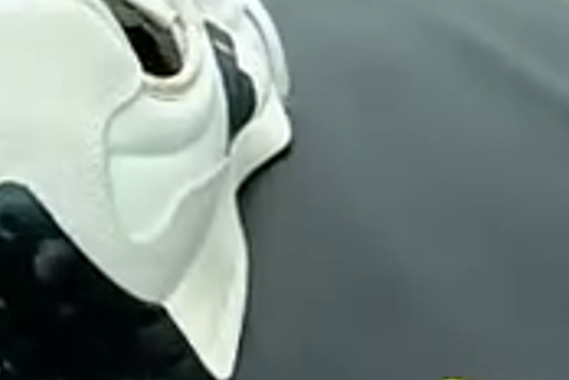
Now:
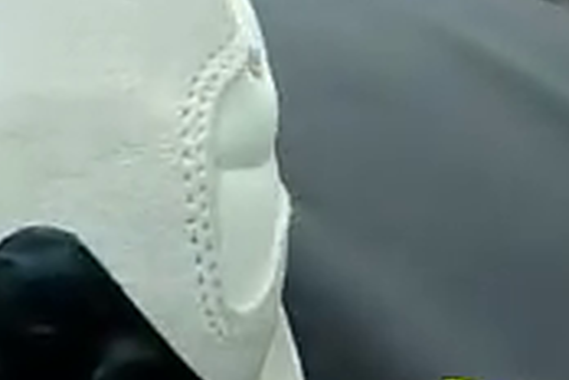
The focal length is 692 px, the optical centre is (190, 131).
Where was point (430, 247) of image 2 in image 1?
[409, 194]
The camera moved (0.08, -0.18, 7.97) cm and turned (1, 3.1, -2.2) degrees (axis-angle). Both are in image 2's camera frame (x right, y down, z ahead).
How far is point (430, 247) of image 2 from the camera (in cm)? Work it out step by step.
In image 1: (409, 194)
Lens distortion: too large to triangulate
Estimated depth ≈ 20.9 cm
